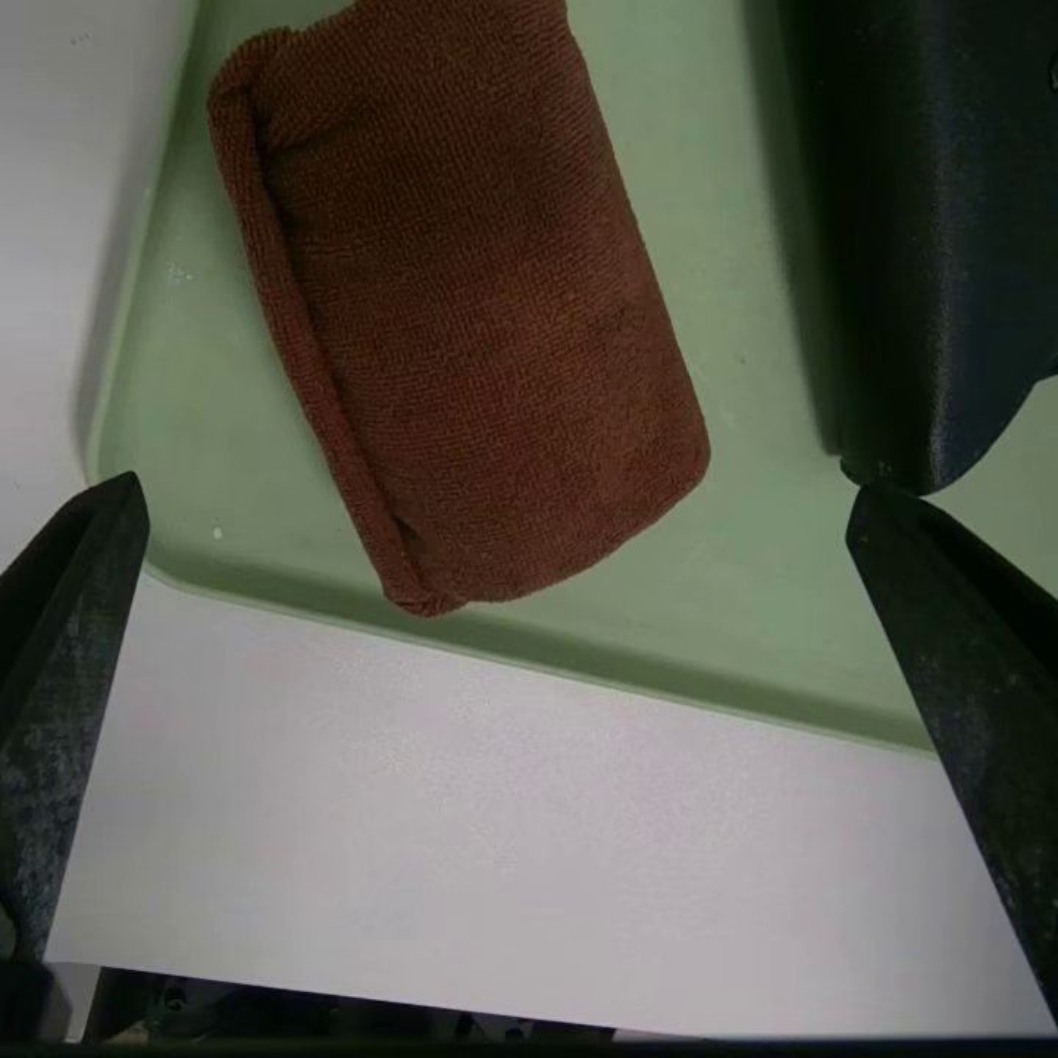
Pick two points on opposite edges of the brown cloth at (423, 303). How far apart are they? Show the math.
Real size ~ 7.5 cm
Edge pixels: (279, 351), (638, 232)
Size in pixels = sqrt((638 - 279)**2 + (351 - 232)**2) = 378 px
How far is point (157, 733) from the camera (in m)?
0.269
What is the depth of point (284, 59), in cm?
15.8
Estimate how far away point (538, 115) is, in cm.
16.6
